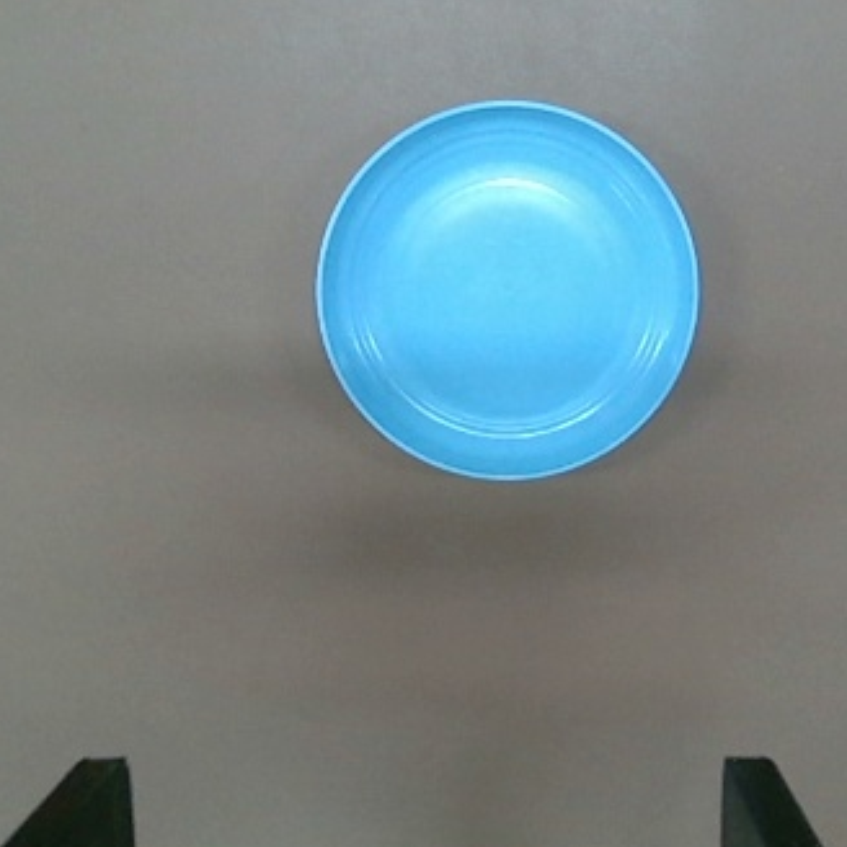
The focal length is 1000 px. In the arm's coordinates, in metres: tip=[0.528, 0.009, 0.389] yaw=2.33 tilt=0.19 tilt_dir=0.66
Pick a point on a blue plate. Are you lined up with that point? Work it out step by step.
Blue plate: pixel (510, 290)
Where the gripper would land: (486, 319)
Error right in the image ≈ 0.013 m
Error up in the image ≈ 0.015 m
Image right, in the arm's axes = (cos(yaw), sin(yaw)) = (cos(2.33), sin(2.33)) = (-0.688, 0.725)
Image up, in the arm's axes = (-sin(yaw), cos(yaw)) = (-0.725, -0.688)
Move = error right × image right + error up × image up = 0.013 × (-0.688, 0.725) + 0.015 × (-0.725, -0.688) = (-0.020, -0.001) m
Target = tip + move = (0.528, 0.009) + (-0.020, -0.001) = (0.508, 0.008) m
Length of the move = √((-0.020)² + (-0.001)²) = 0.02002 m
Lined up (within 0.02 m)? 0.02002 ≥ 0.02, so no
